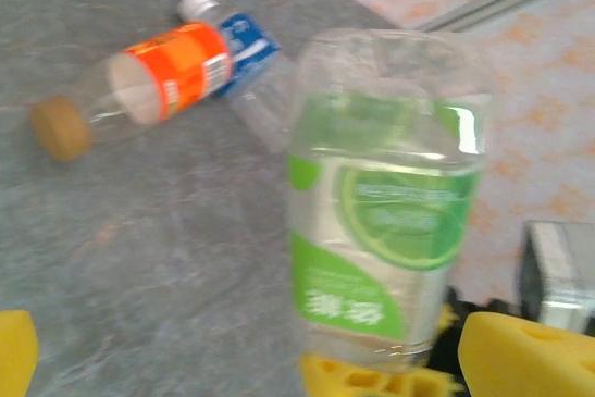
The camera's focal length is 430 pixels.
Versus the green-labelled bottle located at column 387, row 227, is the blue-labelled bottle located at column 245, row 41 further right or further left in the image?

left

Will moving the gripper forward by 660 millimeters undershoot the blue-labelled bottle located at column 245, row 41 at the fingertips? Return a boolean.

false

Horizontal direction for moving the orange-labelled bottle located at column 161, row 78 to the green-labelled bottle located at column 387, row 227? (left/right)

right

In the image, is the orange-labelled bottle located at column 161, row 78 down or up with respect to the green-labelled bottle located at column 387, row 227?

up

Which way does the orange-labelled bottle located at column 161, row 78 need to move relative to the camera to reach the green-labelled bottle located at column 387, row 227, farther or closer?

closer

